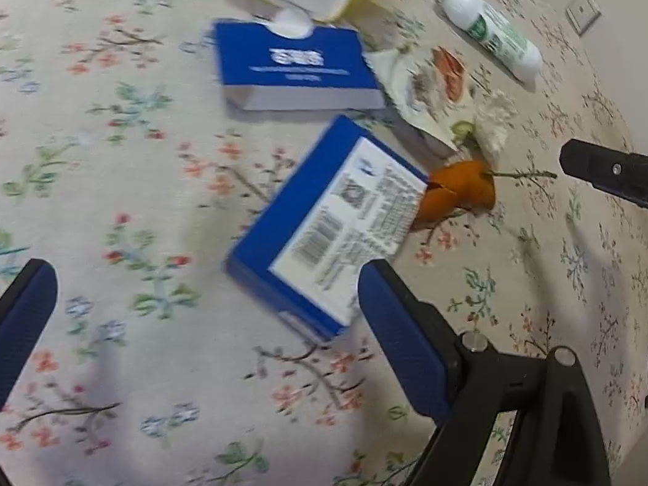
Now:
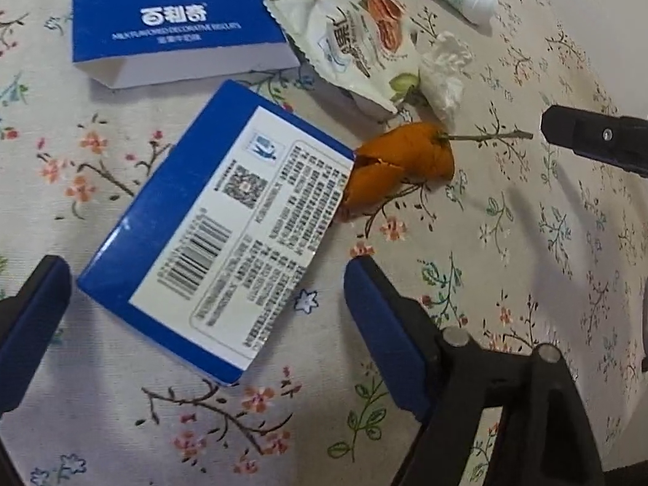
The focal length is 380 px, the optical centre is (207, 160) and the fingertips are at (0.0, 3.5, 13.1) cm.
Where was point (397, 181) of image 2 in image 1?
[452, 205]
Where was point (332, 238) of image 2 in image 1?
[402, 243]
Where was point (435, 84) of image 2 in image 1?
[486, 131]
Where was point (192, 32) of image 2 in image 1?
[312, 73]
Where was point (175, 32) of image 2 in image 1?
[299, 71]
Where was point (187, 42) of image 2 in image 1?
[308, 80]
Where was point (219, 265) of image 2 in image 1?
[334, 248]
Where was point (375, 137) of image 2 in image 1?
[438, 169]
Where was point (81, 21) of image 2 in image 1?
[224, 52]
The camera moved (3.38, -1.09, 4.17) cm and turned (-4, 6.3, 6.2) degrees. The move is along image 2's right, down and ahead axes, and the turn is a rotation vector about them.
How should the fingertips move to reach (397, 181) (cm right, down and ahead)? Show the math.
Same point in image 1: (452, 205)
Lens distortion: significant, but it mostly cancels in the depth
With the camera's turn undone = (452, 205) rotated by (4, -6.3, -6.2) degrees = (398, 154)
Parallax in y = 154 - 181 = -27 px
Pixels from centre = 154 - 160 = -6 px
Depth = (focal length × move down - pixels from centre × move ahead) / parallax = (380 × (-1.09) - (-6) × 4.17) / (-27) = (-414.2 - (-25.02)) / (-27) = -389.18 / (-27) = 14.4 cm
Right of the camera ≈ 7.9 cm
Down from the camera ≈ 0.9 cm
Offset = (right, down, depth) - fingertips = (7.9, 0.9, 14.4) - (0.0, 3.5, 13.1) = (7.9, -2.6, 1.3) cm
Is that point where the fingertips would close? no
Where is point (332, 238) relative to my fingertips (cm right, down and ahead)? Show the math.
Same point in image 1: (402, 243)
Lens distortion: too large to triangulate
Depth ≈ 14.0 cm
Right of the camera ≈ 4.9 cm
Down from the camera ≈ 3.1 cm
Offset = (right, down, depth) - fingertips = (4.9, 3.1, 14.0) - (0.0, 3.5, 13.1) = (4.9, -0.4, 0.9) cm
Is that point where the fingertips would close? maybe
